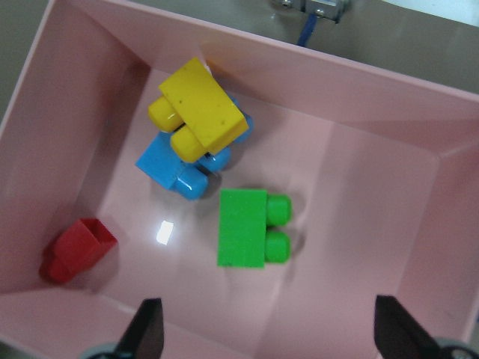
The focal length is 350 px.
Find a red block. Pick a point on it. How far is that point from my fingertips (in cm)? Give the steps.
Where the fingertips would meet: at (266, 304), depth ≈ 16.0 cm
Red block: at (87, 241), depth ≈ 29.8 cm
Ahead = object depth − fingertip depth = 29.8 − 16.0 = 13.8 cm
Right of the fingertips ≈ -14.3 cm
Down from the fingertips ≈ -0.5 cm
Straight-line distance = √(ahead² + right² + down²) = √(13.8² + (-14.3)² + (-0.5)²) = 19.9 cm
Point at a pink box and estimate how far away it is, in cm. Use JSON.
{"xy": [371, 147], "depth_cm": 30.0}
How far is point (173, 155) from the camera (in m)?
0.29
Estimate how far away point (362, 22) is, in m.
0.31
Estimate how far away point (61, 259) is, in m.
0.30
